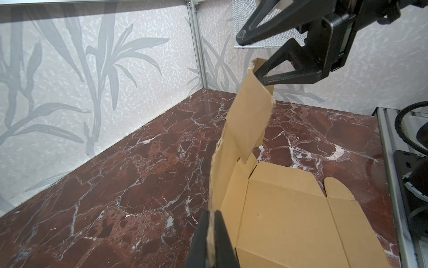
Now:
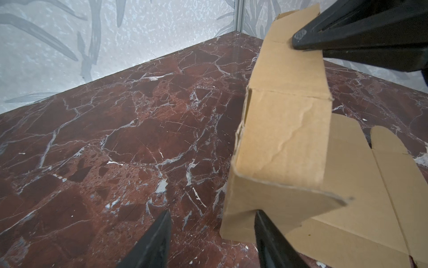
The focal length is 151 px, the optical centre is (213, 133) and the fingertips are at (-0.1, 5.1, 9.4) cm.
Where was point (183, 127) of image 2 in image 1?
[177, 175]
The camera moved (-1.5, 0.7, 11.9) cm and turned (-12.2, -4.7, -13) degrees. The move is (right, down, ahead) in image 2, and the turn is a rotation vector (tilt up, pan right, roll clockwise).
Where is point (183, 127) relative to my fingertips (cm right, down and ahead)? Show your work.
In image 1: (177, 175)
Lens distortion: small
With the camera's turn undone = (177, 175) rotated by (12.2, 4.7, 13) degrees = (186, 134)
Parallax in y = 134 - 127 = 7 px, too small to triangulate
Estimated depth: about 28.8 cm
Right of the camera = (x - centre x) * depth / focal length = (183 - 213) * 28.8 / 151 = -5.7 cm
Down from the camera = (y - centre y) * depth / focal length = (127 - 133) * 28.8 / 151 = -1.1 cm
Offset = (right, down, depth) - fingertips = (-5.7, -1.1, 28.8) - (-0.1, 5.1, 9.4) = (-5.6, -6.2, 19.4) cm
Between the fingers? no
